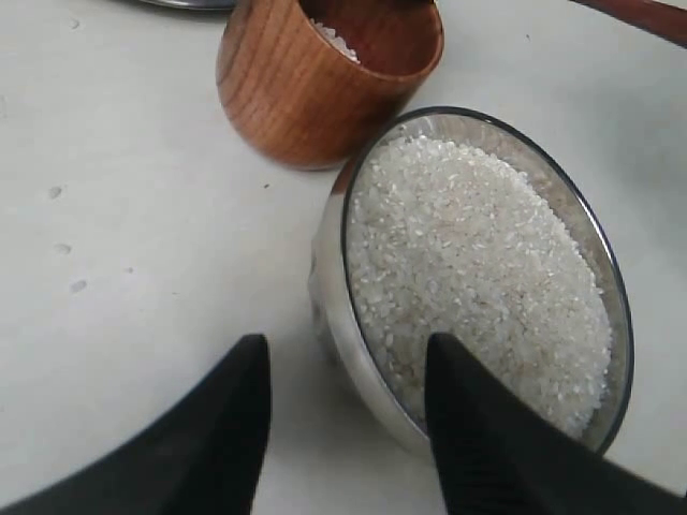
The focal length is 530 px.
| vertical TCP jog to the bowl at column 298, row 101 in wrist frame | Up 5.0 centimetres |
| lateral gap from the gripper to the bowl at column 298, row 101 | Left 1.7 centimetres |
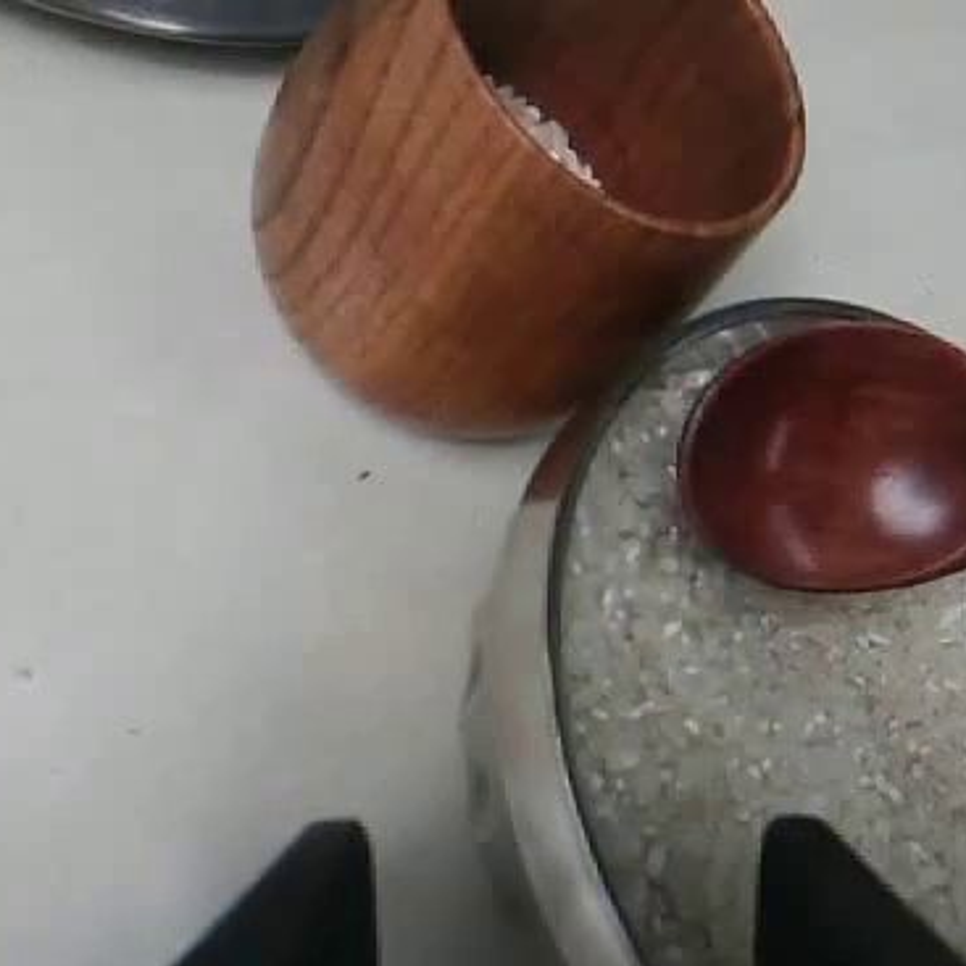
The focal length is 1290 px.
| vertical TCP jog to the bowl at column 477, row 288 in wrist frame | Up 4.5 centimetres |
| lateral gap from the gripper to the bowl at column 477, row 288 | Left 1.2 centimetres |
